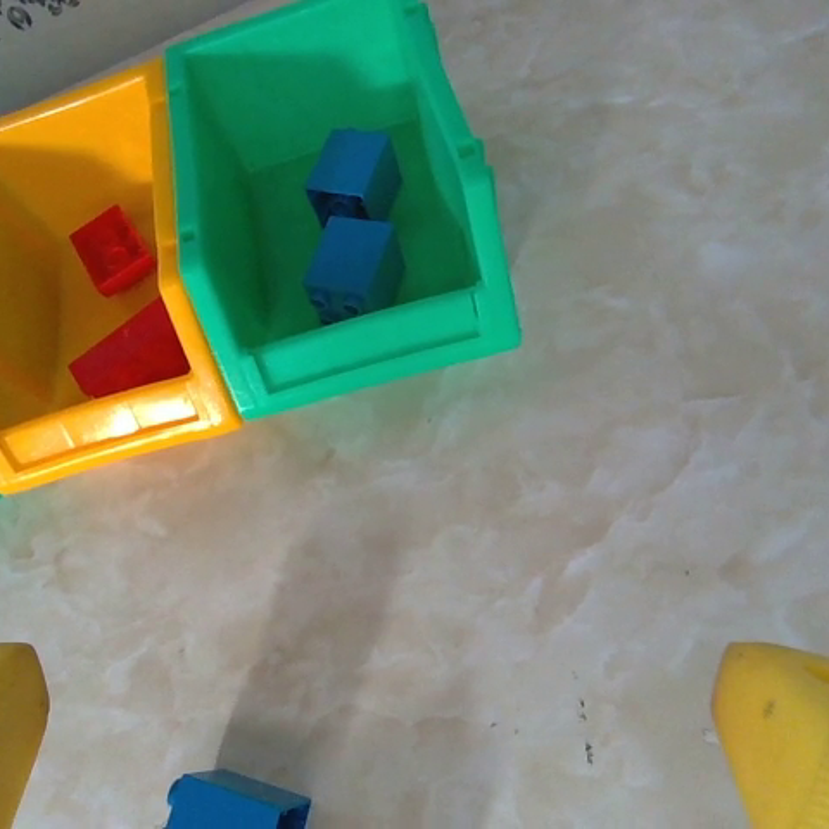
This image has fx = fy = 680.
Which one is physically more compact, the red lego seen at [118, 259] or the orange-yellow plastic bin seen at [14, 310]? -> The red lego
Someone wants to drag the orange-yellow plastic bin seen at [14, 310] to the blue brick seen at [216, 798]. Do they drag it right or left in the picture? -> Right
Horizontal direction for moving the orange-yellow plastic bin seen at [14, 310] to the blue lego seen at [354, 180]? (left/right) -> Right
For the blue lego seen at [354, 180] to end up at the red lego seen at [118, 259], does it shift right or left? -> Left
